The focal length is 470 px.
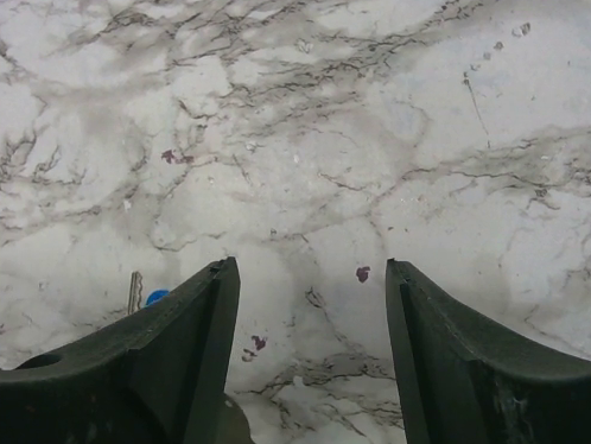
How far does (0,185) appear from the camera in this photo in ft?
1.226

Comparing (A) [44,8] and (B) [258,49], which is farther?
(A) [44,8]

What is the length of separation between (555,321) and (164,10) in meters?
0.310

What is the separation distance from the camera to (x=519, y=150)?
23.5 centimetres

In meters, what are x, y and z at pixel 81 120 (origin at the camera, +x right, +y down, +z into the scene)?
(-0.155, -0.074, 0.345)

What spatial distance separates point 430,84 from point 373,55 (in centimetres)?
3.8

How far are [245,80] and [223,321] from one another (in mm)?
200

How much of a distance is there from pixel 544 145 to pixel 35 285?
14.07 inches

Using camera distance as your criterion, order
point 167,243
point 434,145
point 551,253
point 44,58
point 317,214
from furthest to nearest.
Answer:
point 44,58, point 167,243, point 317,214, point 434,145, point 551,253

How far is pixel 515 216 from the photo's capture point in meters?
0.235

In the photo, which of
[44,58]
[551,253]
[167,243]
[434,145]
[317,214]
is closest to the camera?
[551,253]

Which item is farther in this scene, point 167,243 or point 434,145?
point 167,243

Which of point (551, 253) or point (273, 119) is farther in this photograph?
point (273, 119)

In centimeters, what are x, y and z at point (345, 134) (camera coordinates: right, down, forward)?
(3.0, -5.1, 27.0)

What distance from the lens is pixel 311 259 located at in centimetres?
27.7

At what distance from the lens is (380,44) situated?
26.4 centimetres

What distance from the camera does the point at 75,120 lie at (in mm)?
347

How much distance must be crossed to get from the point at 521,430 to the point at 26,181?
0.392 meters

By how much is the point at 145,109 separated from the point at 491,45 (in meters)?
0.225

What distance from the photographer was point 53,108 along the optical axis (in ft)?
1.165

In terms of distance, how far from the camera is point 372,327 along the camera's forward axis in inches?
10.36

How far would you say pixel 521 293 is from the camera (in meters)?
0.234

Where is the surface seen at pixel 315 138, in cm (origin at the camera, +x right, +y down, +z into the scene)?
(1.2, -5.0, 27.8)
